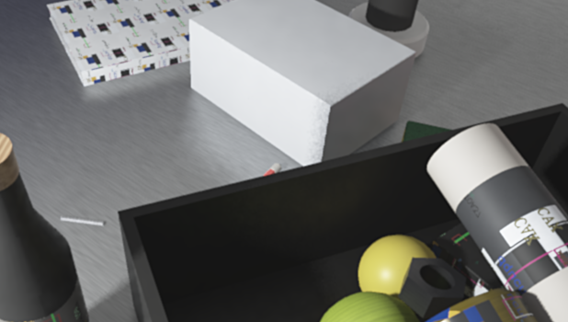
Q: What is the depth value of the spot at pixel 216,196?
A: 44.9 cm.
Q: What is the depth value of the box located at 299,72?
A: 61.8 cm.
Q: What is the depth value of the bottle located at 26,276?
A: 34.6 cm.
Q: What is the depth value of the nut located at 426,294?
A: 41.2 cm.
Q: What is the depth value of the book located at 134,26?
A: 79.4 cm.
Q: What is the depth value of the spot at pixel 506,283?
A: 42.2 cm.
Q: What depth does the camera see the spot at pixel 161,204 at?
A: 43.9 cm.
